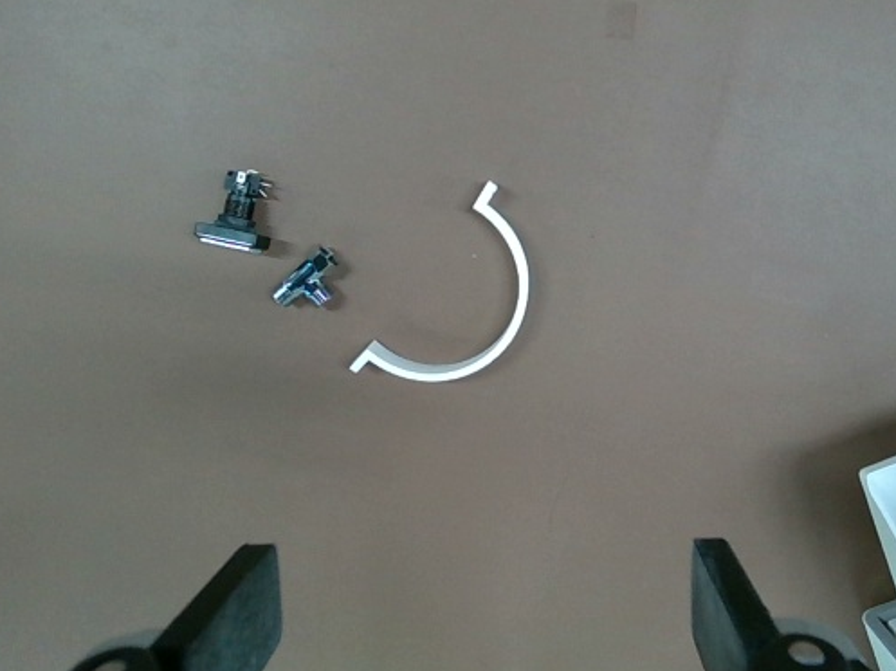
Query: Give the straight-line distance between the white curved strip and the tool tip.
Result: 17.4 inches, roughly.
